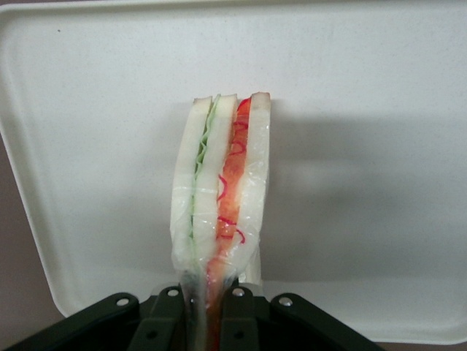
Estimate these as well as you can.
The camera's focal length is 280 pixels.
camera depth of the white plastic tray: 219 mm
